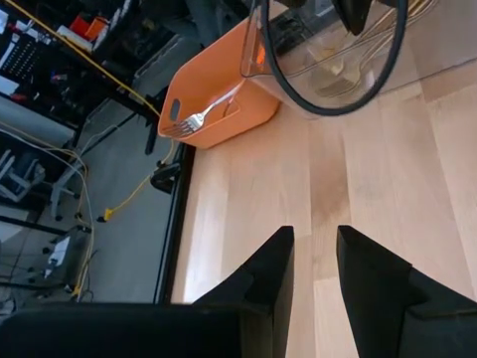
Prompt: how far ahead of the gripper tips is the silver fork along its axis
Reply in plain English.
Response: The silver fork: 16.3in.

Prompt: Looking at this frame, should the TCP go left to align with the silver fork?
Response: yes

